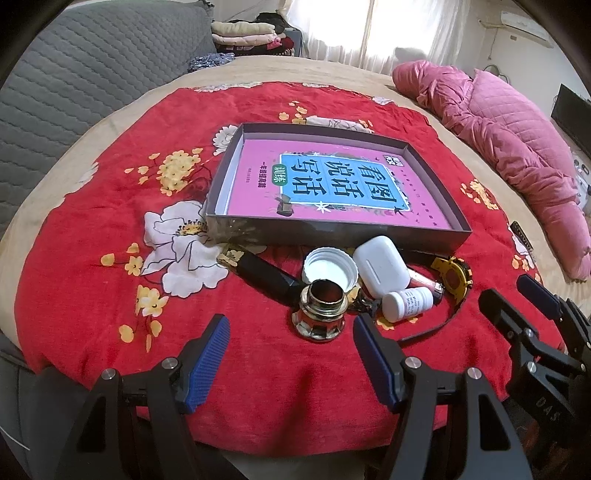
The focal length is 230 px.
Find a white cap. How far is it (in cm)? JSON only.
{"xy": [330, 268], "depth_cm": 20.9}
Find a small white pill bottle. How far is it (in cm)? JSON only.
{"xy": [406, 302], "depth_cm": 17.2}
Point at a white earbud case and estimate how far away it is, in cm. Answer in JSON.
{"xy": [382, 268], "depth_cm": 20.0}
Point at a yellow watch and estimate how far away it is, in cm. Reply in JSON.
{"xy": [457, 277], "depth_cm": 20.0}
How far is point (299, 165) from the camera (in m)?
0.298
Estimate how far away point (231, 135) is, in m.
0.335
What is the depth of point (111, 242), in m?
0.191
